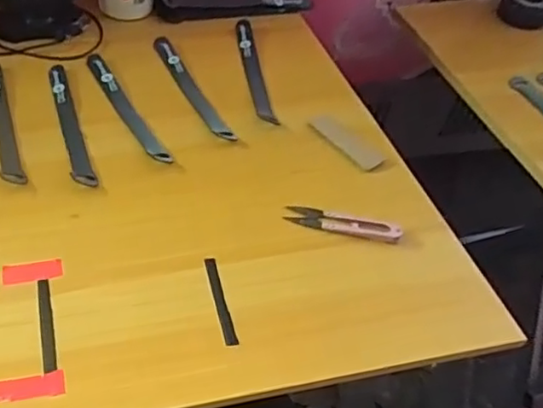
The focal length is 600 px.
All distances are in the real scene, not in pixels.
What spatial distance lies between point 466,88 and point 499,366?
0.515 metres

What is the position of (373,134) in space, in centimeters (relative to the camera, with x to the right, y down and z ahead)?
(10.2, -7.1, 66.1)

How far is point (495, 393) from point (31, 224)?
2.968 ft

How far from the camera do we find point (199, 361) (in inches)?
17.60

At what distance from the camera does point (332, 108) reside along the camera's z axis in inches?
27.04

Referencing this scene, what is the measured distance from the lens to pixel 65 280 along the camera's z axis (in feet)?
1.548

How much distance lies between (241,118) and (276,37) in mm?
160

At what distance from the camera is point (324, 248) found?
54.2 centimetres

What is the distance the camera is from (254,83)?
70.1 centimetres

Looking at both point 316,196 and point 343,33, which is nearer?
point 316,196

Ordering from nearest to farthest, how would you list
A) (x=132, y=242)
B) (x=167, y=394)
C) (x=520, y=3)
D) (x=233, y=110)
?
(x=167, y=394), (x=132, y=242), (x=233, y=110), (x=520, y=3)

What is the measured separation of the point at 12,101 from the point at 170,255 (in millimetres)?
266

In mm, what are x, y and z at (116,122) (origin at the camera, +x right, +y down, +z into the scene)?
(-162, -85, 614)

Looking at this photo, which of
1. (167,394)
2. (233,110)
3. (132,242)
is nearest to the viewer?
(167,394)

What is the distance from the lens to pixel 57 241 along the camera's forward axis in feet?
1.629

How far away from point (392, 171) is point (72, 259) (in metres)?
0.326

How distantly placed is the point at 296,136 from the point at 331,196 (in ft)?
0.276

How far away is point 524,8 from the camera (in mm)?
933

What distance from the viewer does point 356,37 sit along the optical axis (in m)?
1.013

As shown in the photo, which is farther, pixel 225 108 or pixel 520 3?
pixel 520 3

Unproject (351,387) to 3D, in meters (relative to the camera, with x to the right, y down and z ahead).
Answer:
(0.136, 0.323, 1.076)

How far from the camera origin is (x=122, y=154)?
581mm

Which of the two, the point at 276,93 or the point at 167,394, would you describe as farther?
the point at 276,93
